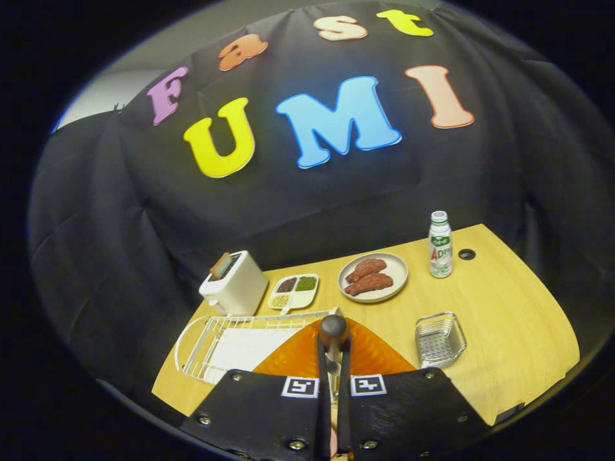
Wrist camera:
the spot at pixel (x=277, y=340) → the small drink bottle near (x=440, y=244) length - 47.8 cm
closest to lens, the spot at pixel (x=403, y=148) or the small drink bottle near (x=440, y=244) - the small drink bottle near (x=440, y=244)
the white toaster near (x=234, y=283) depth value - 57.1 cm
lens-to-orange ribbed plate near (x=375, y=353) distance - 8.7 cm
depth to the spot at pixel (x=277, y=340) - 45.4 cm
